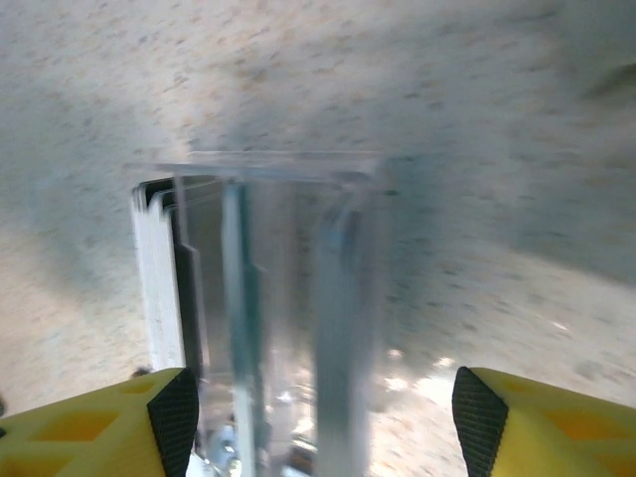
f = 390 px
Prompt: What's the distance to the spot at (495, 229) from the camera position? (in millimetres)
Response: 121 millimetres

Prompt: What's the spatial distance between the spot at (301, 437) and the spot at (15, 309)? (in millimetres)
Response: 277 millimetres

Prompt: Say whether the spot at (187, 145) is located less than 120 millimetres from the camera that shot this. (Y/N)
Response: N

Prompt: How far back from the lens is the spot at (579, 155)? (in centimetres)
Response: 10.6 centimetres

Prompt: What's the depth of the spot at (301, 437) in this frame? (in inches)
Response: 6.8 inches

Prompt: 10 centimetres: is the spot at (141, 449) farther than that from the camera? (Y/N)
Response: N

